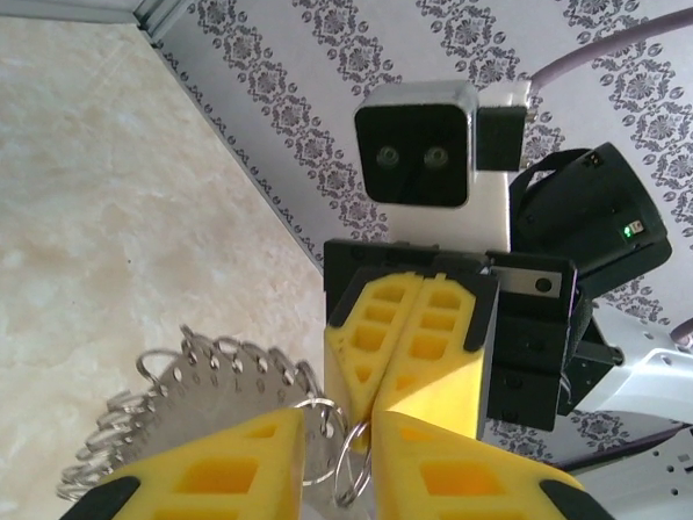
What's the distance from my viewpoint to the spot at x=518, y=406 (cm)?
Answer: ~18.4 centimetres
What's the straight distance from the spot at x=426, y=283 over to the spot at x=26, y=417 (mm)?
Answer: ~283 millimetres
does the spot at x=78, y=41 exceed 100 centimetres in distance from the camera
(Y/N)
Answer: N
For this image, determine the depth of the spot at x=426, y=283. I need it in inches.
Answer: ~6.5 inches
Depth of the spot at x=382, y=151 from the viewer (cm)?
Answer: ~17.5 centimetres
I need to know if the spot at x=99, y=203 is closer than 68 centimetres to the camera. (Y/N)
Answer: Y
